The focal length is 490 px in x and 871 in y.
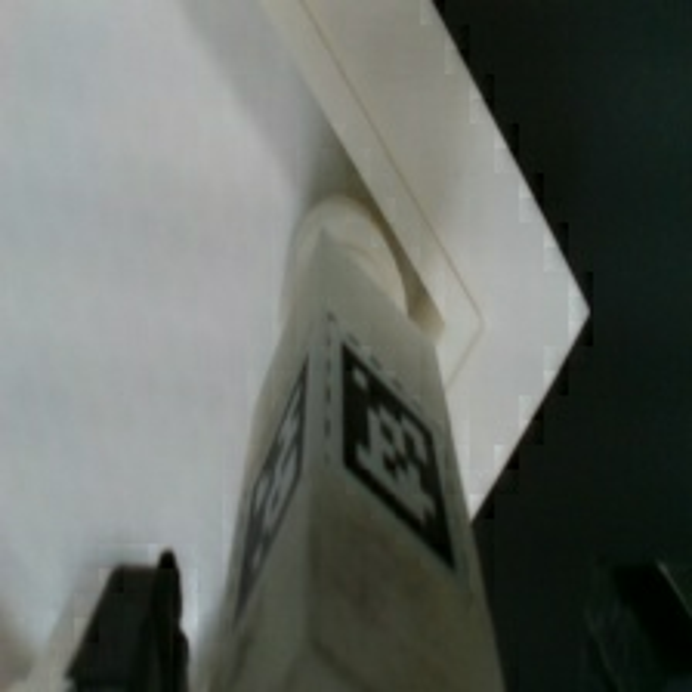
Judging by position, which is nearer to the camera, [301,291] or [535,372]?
[301,291]

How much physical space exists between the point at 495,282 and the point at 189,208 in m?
0.087

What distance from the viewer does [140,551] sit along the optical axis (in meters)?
0.157

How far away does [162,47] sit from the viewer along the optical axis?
135mm

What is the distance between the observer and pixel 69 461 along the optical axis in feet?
0.496

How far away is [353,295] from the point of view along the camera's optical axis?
96 millimetres

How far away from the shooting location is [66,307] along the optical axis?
0.144m

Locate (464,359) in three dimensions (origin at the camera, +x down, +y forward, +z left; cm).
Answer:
(0.3, 12.6, -2.9)

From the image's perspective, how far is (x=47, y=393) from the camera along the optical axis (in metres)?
0.148

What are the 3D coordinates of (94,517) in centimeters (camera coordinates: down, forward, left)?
(3.1, 15.5, 8.1)

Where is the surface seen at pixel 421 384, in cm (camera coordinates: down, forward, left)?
(0.5, 9.4, -1.4)

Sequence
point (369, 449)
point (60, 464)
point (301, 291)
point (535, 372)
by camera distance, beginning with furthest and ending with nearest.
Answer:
point (60, 464) → point (535, 372) → point (301, 291) → point (369, 449)

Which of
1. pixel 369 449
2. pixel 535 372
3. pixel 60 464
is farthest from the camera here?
pixel 60 464

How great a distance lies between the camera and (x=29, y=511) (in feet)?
0.501

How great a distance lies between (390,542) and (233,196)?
0.316 feet

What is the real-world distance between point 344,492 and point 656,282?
0.139 m

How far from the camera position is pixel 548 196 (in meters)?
0.150

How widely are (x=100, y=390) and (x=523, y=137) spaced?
13.5 centimetres

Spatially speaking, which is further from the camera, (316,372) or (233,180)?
(233,180)

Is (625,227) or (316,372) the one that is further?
(625,227)

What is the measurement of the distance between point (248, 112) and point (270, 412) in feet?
0.211

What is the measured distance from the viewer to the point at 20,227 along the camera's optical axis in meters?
0.140

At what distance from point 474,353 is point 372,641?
81 mm
